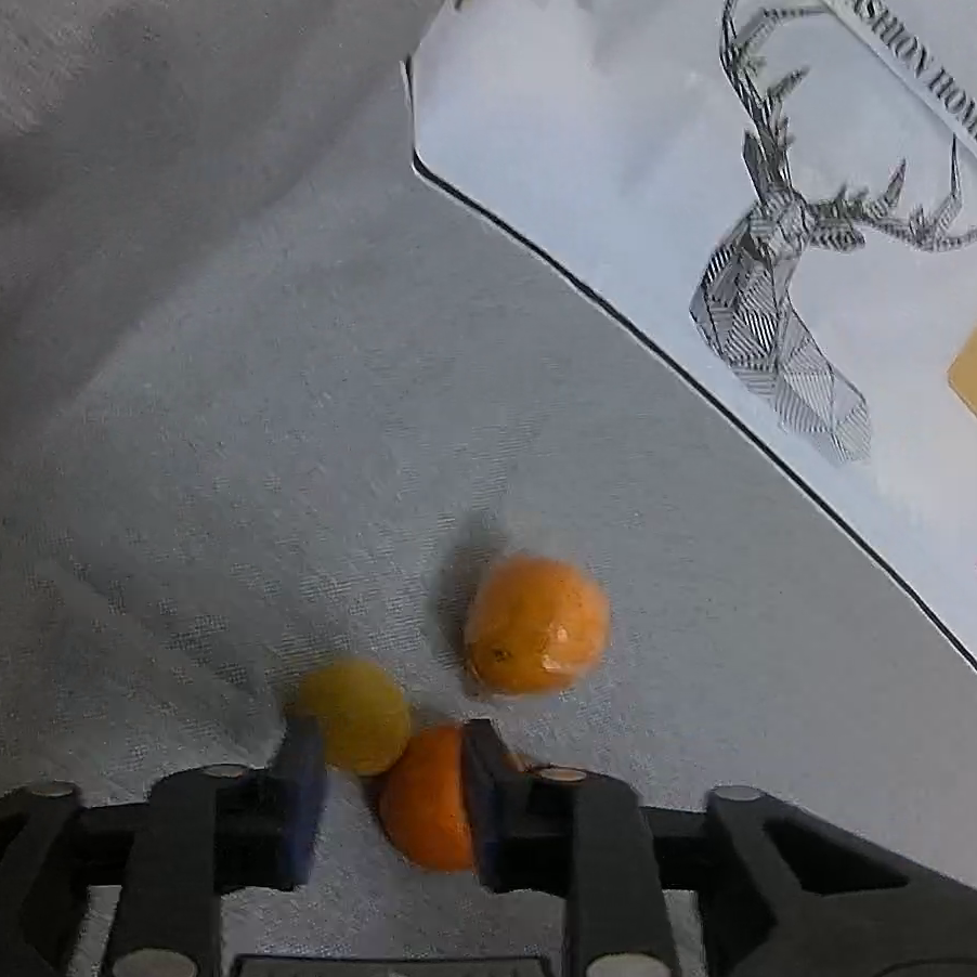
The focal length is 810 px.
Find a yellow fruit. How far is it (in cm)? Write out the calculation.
Pixel: (356, 700)
Endpoints: (322, 667), (392, 764)
Size in pixels = √((392 − 322)² + (764 − 667)²) = 120 px
Real size ≈ 2.9 cm
Depth = focal length × real size ÷ size in pixels = 810 × 2.9 ÷ 120 = 19.6 cm
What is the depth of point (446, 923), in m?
0.199
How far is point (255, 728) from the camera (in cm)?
19.6
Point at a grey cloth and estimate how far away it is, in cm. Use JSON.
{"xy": [31, 367], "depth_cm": 17.9}
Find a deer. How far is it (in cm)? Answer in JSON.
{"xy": [742, 309], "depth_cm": 34.3}
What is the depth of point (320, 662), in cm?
21.0
